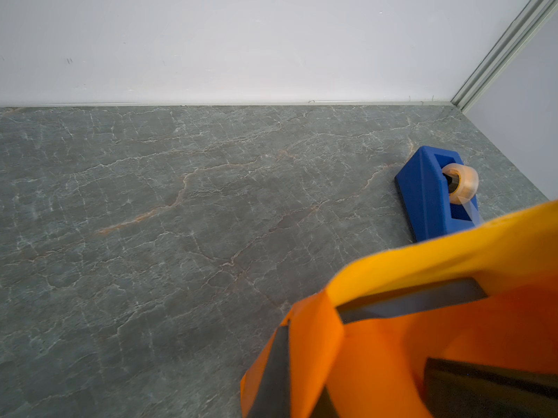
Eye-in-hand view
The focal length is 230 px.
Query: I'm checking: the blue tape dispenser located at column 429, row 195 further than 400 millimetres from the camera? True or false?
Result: False
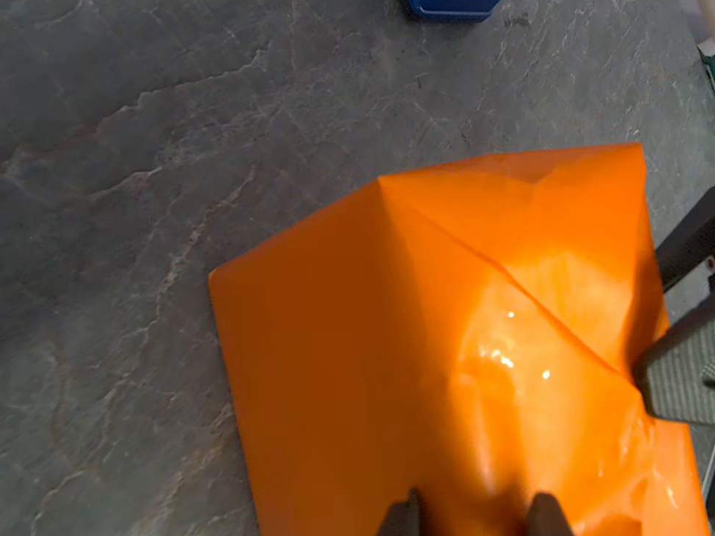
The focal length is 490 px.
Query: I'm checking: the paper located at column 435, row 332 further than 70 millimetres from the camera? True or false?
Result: True
